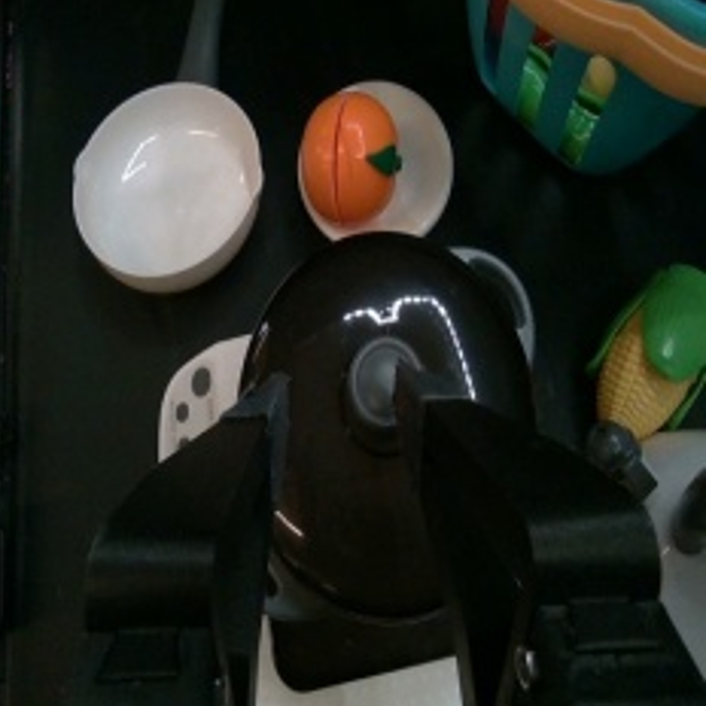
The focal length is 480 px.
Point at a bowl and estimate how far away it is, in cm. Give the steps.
Position in the image: (168, 184)
Opposite edges: (104, 120), (235, 252)
Size in the image = √((235 - 104)² + (252 - 120)²) = 186 px
Actual size ≈ 12.0 cm
Distance from the camera = focal length × actual size / size in the image = 480 × 12.0 / 186 = 31.0 cm
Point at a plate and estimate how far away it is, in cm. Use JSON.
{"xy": [424, 178], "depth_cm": 31.5}
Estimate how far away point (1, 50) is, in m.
0.395
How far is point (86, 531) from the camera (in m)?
0.274
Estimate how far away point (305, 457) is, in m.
0.177
